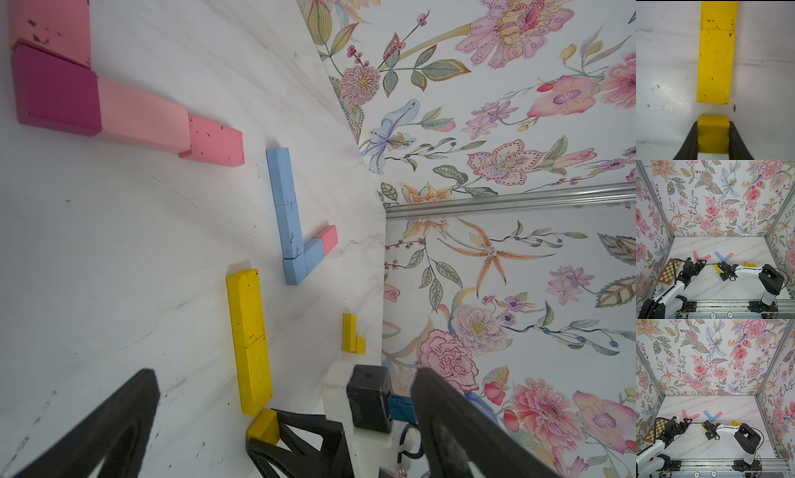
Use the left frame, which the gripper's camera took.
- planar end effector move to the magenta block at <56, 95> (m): left 0.110, then up 0.085
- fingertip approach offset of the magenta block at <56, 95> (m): 0.080
